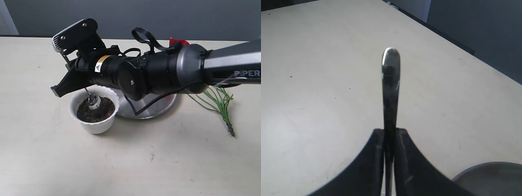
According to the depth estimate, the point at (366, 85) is 398 millimeters from the camera.
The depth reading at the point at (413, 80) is 422 millimeters.
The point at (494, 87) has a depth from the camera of 430 millimeters.
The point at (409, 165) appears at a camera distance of 79 millimeters.
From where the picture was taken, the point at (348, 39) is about 505 millimeters away.
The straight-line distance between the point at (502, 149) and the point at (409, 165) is 310 millimeters.
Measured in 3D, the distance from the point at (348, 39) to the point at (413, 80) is 204 millimeters.
